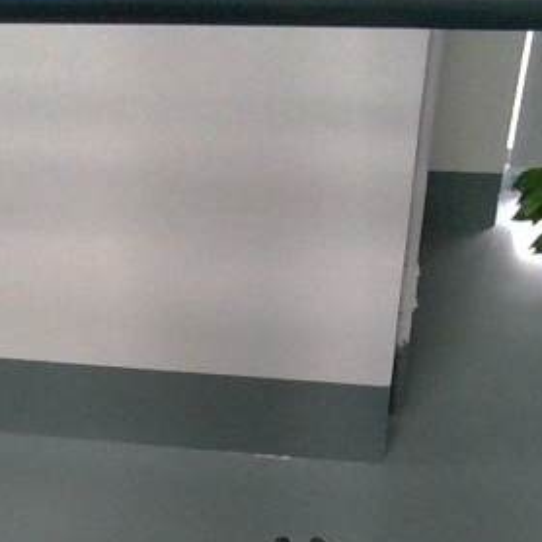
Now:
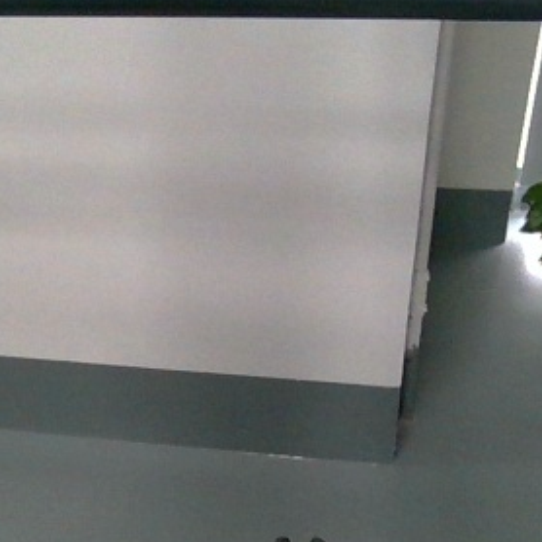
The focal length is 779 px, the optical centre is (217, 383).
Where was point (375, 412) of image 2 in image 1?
[365, 410]
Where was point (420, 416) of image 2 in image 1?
[409, 412]
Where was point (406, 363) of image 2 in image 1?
[396, 360]
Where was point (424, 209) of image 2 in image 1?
[414, 202]
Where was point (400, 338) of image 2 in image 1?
[390, 336]
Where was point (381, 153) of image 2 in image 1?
[371, 146]
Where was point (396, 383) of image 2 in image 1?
[387, 381]
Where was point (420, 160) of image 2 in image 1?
[412, 154]
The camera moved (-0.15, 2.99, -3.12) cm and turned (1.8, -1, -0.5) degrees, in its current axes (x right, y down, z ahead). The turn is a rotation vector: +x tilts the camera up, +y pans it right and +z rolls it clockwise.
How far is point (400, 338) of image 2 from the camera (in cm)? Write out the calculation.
Same point in image 1: (390, 336)
Lens distortion: small
Without the rotation = (390, 336) rotated by (-1.8, 1, 0.5) degrees = (404, 362)
Parallax in y = 362 − 338 = 24 px
Pixels from centre = 362 − 383 = -21 px
Depth = (focal length × move down − pixels from centre × move ahead) ÷ parallax = (779 × 2.99 − (-21) × (-3.12)) ÷ 24 = (2329.21 − 65.52) ÷ 24 = 2263.69 ÷ 24 = 94.3 cm
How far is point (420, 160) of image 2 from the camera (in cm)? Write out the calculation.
Same point in image 1: (412, 154)
Lens distortion: small
Without the rotation = (412, 154) rotated by (-1.8, 1, 0.5) degrees = (427, 181)
Parallax in y = 181 − 160 = 21 px
Pixels from centre = 181 − 383 = -202 px
Depth = (focal length × move down − pixels from centre × move ahead) ÷ parallax = (779 × 2.99 − (-202) × (-3.12)) ÷ 21 = (2329.21 − 630.24) ÷ 21 = 1698.97 ÷ 21 = 80.9 cm
